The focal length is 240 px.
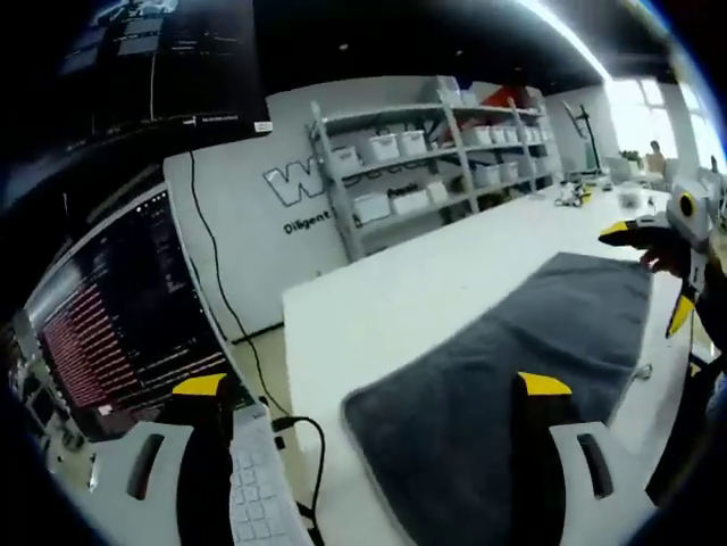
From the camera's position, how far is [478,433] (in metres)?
0.230

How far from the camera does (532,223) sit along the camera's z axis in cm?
88.3

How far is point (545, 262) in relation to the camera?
55.1cm

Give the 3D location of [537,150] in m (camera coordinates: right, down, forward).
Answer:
(3.326, -2.377, 3.395)

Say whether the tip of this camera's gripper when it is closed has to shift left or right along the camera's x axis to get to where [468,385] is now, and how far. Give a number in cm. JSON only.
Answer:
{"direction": "right", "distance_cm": 15.4}

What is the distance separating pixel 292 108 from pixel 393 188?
1599 millimetres

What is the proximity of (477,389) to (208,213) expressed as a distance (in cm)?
279.0

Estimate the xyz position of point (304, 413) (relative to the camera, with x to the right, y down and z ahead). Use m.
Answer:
(-0.107, 0.240, 0.351)

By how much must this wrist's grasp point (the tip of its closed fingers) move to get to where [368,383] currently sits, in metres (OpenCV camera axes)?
(0.004, 0.143, 0.263)

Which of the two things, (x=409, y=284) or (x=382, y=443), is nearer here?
(x=382, y=443)

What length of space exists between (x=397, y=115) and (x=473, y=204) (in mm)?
1367

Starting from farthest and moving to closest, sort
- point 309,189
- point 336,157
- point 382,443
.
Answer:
point 309,189 > point 336,157 > point 382,443

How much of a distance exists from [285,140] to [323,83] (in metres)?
0.929

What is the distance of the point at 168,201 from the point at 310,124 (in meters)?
2.754

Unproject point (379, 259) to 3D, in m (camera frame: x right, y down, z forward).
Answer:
(0.052, -0.054, 1.043)

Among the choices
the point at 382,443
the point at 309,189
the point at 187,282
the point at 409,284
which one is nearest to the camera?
the point at 187,282

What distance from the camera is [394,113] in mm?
2158

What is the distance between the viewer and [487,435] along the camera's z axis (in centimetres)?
22.2

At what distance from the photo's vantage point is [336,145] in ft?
8.221

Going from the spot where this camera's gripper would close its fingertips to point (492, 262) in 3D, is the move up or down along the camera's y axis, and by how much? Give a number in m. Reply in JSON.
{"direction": "up", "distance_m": 0.082}

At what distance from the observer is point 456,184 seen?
3.121 meters

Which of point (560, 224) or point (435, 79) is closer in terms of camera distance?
point (560, 224)

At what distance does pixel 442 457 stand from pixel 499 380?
146 millimetres

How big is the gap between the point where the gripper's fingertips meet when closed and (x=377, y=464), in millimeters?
221

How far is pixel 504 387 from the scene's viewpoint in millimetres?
280

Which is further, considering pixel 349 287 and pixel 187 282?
pixel 349 287

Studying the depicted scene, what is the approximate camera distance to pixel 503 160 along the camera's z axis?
3380mm
